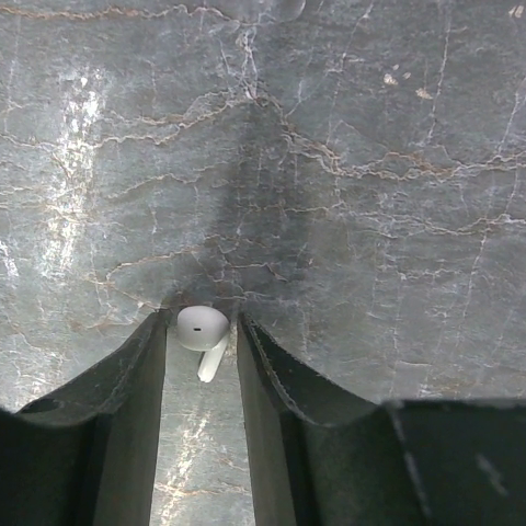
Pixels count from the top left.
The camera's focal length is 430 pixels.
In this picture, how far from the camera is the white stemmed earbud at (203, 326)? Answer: Roughly 147 mm.
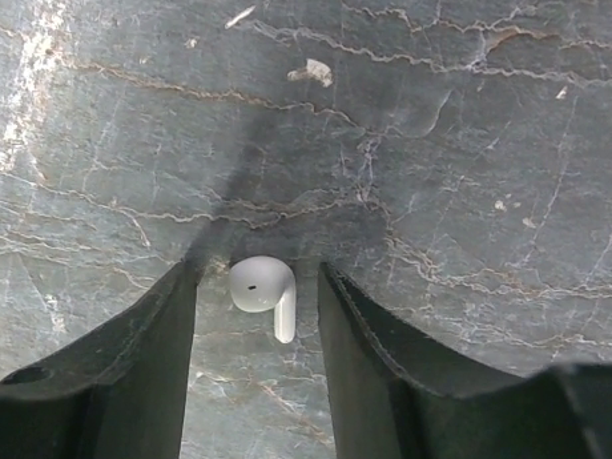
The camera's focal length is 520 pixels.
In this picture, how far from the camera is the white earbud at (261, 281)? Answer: Roughly 147 mm.
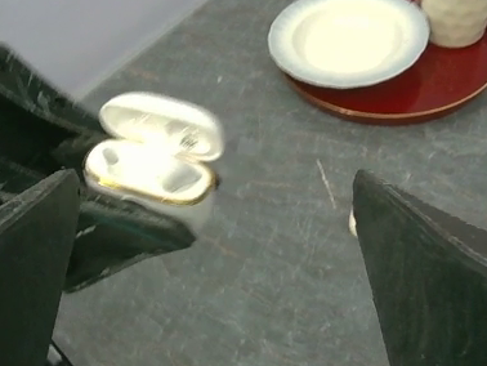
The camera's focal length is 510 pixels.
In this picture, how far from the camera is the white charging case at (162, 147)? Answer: Roughly 208 mm.
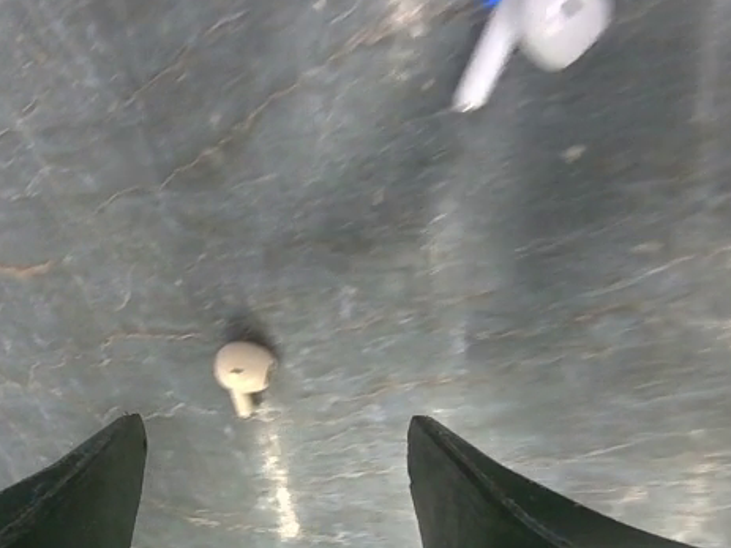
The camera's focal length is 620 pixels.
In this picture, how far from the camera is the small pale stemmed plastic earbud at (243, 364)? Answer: Roughly 189 mm.
